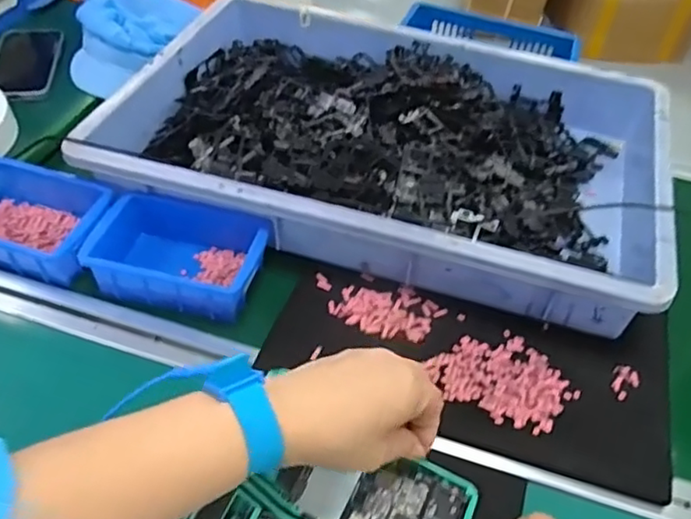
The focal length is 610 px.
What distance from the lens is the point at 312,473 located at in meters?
0.432

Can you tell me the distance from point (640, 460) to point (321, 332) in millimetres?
278

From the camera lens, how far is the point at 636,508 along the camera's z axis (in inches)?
17.62

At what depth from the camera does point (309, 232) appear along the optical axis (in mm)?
580

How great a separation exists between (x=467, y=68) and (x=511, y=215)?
0.752 ft

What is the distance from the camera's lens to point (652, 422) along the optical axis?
48.0cm

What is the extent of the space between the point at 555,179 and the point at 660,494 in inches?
13.45

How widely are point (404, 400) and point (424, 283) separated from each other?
212 millimetres

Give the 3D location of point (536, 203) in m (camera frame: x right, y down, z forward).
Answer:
(0.197, -0.057, 0.626)

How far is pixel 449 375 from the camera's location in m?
0.504

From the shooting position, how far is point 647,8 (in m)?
2.013

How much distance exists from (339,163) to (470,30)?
1209mm

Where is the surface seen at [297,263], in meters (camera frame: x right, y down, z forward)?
(-0.045, 0.004, 0.585)

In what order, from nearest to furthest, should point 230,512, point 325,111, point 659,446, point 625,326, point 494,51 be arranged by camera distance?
point 230,512
point 659,446
point 625,326
point 325,111
point 494,51

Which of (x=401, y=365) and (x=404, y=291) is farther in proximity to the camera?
(x=404, y=291)

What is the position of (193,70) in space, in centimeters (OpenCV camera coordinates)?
(-17.0, -21.1, 70.8)

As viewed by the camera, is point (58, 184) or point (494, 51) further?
point (494, 51)

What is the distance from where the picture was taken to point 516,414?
0.480 metres

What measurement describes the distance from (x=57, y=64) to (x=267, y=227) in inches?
15.67

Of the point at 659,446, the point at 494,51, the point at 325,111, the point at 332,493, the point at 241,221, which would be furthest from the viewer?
the point at 494,51

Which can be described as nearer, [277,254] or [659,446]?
[659,446]

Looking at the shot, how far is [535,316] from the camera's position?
539mm

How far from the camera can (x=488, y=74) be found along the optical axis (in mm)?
741
